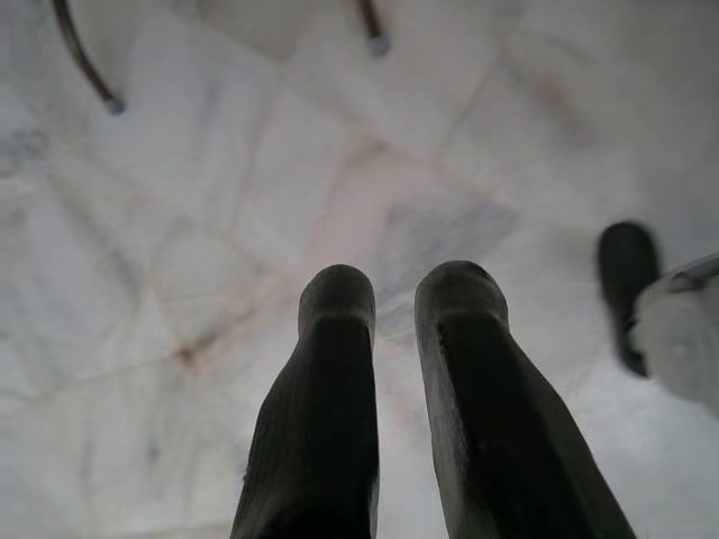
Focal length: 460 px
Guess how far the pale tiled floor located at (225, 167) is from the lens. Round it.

It's roughly 0.72 m from the lens.

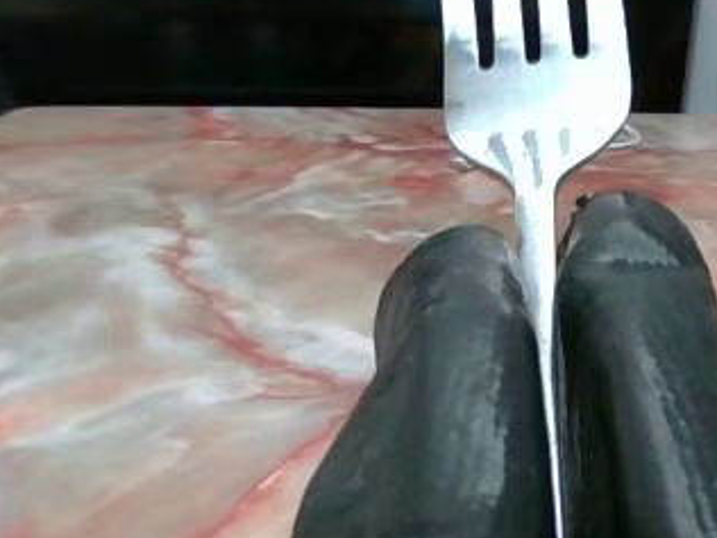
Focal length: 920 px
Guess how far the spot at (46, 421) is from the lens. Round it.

It's roughly 0.40 m from the lens.

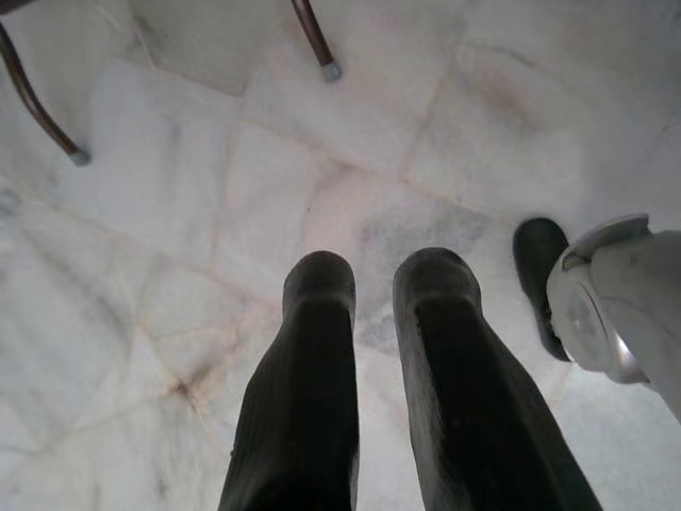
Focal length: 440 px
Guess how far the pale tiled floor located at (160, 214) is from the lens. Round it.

It's roughly 0.72 m from the lens.

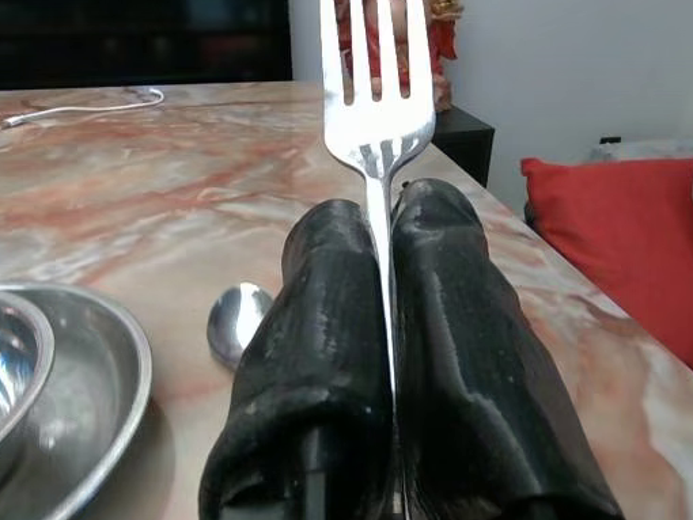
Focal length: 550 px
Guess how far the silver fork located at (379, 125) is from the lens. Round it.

It's roughly 0.12 m from the lens.

